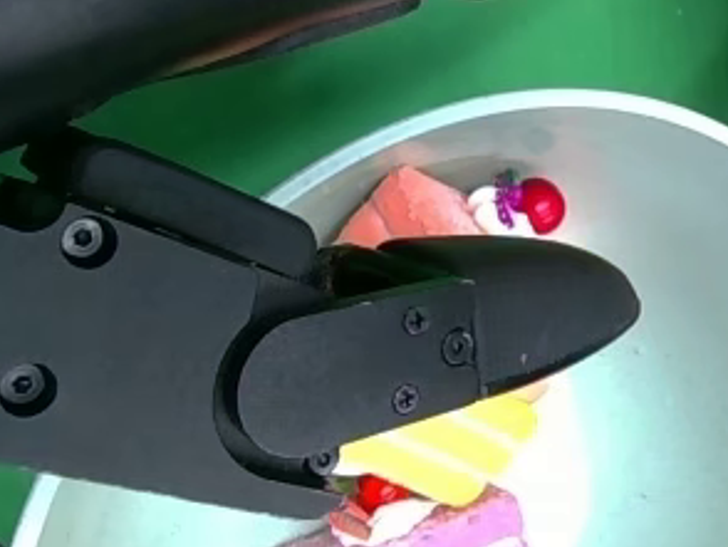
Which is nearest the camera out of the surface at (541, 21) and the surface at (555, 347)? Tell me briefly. That would be the surface at (555, 347).
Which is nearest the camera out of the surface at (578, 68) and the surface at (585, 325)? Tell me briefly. That would be the surface at (585, 325).
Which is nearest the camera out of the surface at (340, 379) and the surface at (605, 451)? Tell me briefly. That would be the surface at (340, 379).
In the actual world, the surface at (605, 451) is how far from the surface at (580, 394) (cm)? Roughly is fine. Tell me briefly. I'd say 2 centimetres.
